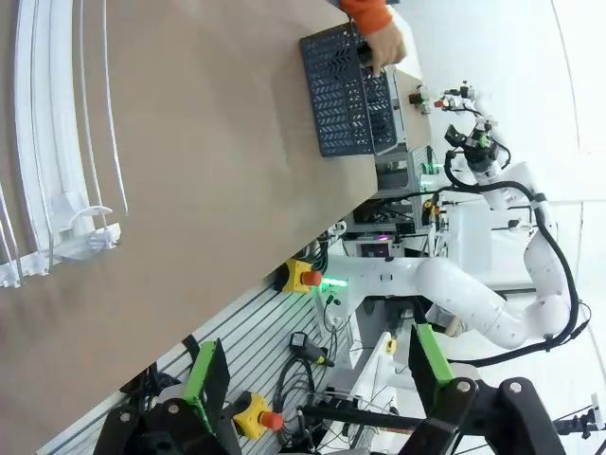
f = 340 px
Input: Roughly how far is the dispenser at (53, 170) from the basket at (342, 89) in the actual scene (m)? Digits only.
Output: 0.561
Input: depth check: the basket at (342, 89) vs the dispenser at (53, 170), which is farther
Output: basket
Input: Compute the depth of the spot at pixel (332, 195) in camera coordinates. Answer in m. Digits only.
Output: 0.801
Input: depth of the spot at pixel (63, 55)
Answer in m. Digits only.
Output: 0.255
